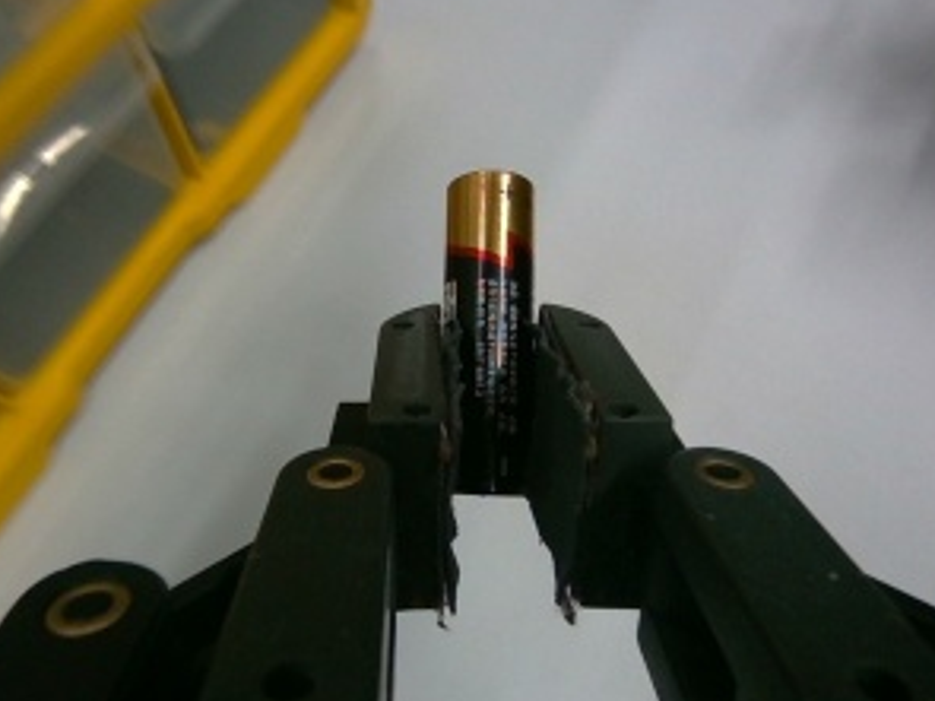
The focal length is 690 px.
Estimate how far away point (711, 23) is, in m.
0.374
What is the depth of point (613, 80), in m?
0.358
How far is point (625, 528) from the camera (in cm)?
7.6
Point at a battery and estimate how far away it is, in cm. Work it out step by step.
Pixel: (486, 271)
Edges: (486, 172), (492, 492)
Apparent size = sqrt((492 - 486)**2 + (492 - 172)**2) = 320 px
Physical size ~ 4.3 cm
Distance from the camera = focal length * physical size / apparent size = 690 * 4.3 / 320 = 9.3 cm
